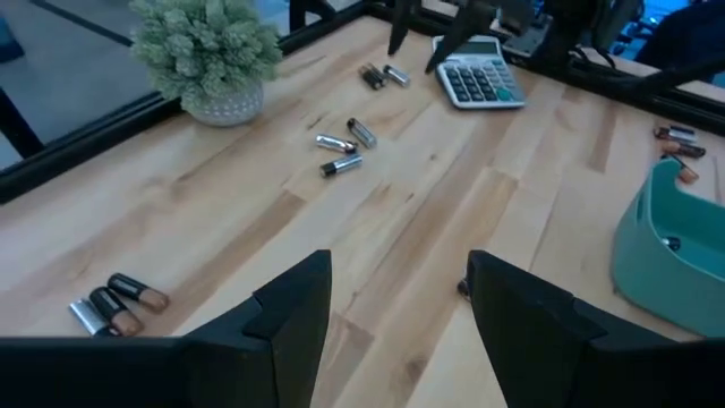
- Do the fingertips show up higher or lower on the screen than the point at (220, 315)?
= higher
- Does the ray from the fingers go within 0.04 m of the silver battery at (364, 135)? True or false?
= true
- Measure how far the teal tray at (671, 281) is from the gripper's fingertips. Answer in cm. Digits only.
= 29.9
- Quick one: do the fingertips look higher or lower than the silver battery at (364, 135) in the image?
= lower
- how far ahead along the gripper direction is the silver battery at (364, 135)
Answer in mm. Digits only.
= 364
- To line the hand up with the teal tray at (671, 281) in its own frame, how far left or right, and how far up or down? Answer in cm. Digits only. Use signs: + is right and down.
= [23.4, 9.9]
